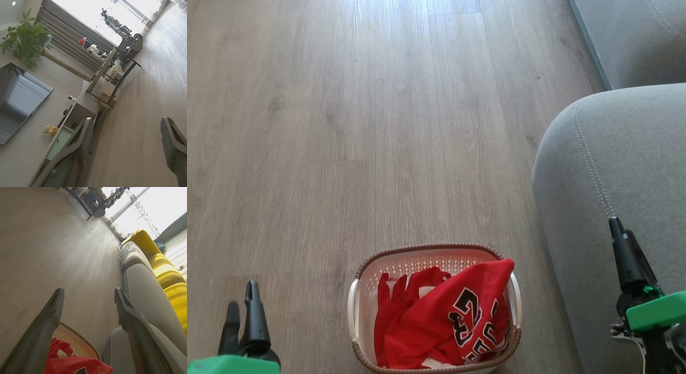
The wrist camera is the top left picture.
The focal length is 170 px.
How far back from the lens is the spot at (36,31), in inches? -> approximately 144.3 inches
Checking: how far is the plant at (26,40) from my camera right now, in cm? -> approximately 363.5 centimetres
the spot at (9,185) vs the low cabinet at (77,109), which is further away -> the low cabinet at (77,109)
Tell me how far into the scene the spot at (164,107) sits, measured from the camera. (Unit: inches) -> approximately 45.5 inches
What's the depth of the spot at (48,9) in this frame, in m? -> approximately 4.017 metres
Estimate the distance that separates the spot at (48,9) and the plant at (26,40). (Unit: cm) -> approximately 94.3 centimetres
